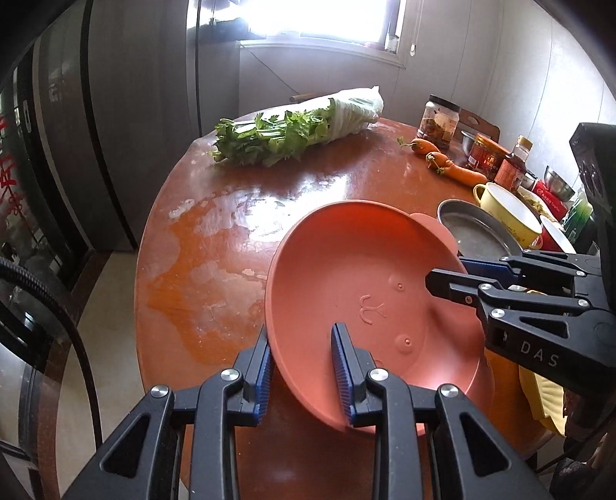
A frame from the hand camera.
Q1. What depth does the camera see point x=297, y=96 at? Reply in plain English.
A1. Looks like 0.956 m.

Q2. From point x=210, y=147, how far is point x=134, y=253? Reply in plain English.
A2. Best guess: 1.136 m.

Q3. What's the range from the camera to point x=134, y=253? Reply in plain English.
A3. Roughly 1.084 m.

